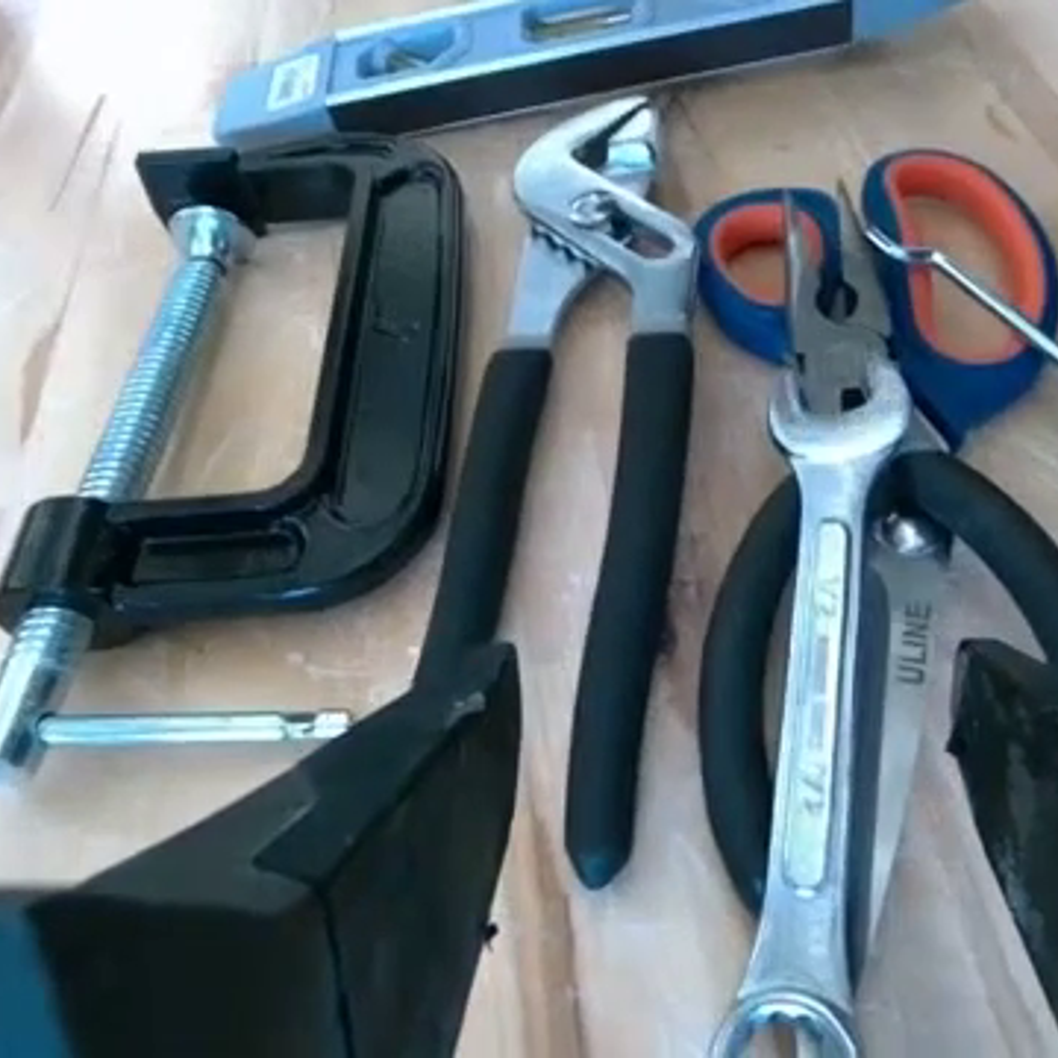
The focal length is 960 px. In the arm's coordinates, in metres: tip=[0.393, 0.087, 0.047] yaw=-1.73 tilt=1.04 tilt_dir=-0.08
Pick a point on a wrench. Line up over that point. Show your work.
Wrench: pixel (830, 677)
Going straight down, the gripper lands at: (762, 826)
Gap right in the picture ~ 0.013 m
Gap up in the picture ~ 0.021 m
Picture right, in the arm's axes = (cos(yaw), sin(yaw)) = (cos(-1.73), sin(-1.73)) = (-0.159, -0.987)
Picture up, in the arm's axes = (-sin(yaw), cos(yaw)) = (0.987, -0.159)
Move = gap right * picture right + gap up * picture up = 0.013 * (-0.159, -0.987) + 0.021 * (0.987, -0.159) = (0.019, -0.016) m
New position = tip + move = (0.393, 0.087) + (0.019, -0.016) = (0.412, 0.071) m
Distance to move = sqrt(0.019**2 + (-0.016)**2) = 0.025 m
Lined up already (within 0.02 m)? 0.025 >= 0.02, so no
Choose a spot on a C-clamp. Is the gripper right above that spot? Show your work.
C-clamp: pixel (395, 383)
Going straight down, the gripper lands at: (762, 826)
Gap right in the picture ~ -0.073 m
Gap up in the picture ~ 0.102 m
Picture right, in the arm's axes = (cos(yaw), sin(yaw)) = (cos(-1.73), sin(-1.73)) = (-0.159, -0.987)
Picture up, in the arm's axes = (-sin(yaw), cos(yaw)) = (0.987, -0.159)
Move = gap right * picture right + gap up * picture up = -0.073 * (-0.159, -0.987) + 0.102 * (0.987, -0.159) = (0.112, 0.056) m
New position = tip + move = (0.393, 0.087) + (0.112, 0.056) = (0.505, 0.143) m
Distance to move = sqrt(0.112**2 + 0.056**2) = 0.125 m
Lined up (within 0.02 m)? 0.125 >= 0.02, so no
